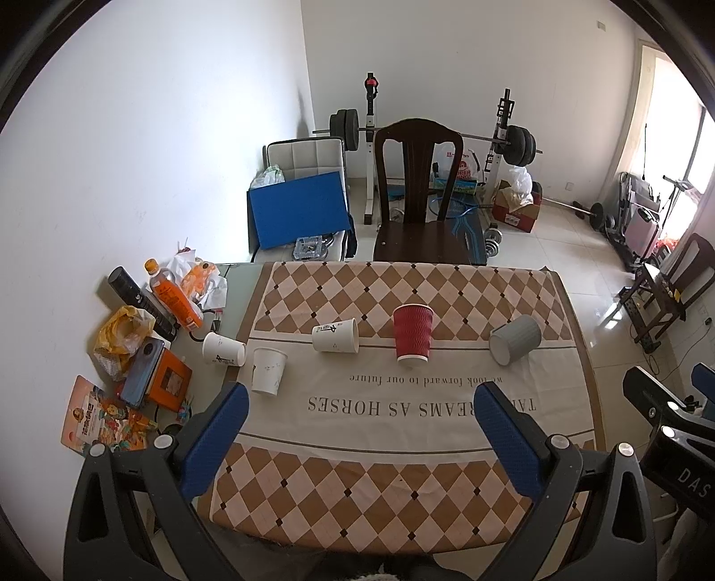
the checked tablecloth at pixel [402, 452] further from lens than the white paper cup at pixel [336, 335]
nope
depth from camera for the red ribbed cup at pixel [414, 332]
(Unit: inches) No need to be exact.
21 inches
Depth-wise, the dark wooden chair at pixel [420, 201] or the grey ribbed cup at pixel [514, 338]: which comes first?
the grey ribbed cup
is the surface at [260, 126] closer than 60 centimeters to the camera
nope
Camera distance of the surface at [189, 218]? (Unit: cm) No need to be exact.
73 centimeters
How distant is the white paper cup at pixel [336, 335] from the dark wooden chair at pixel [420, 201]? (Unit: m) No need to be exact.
1.01 meters
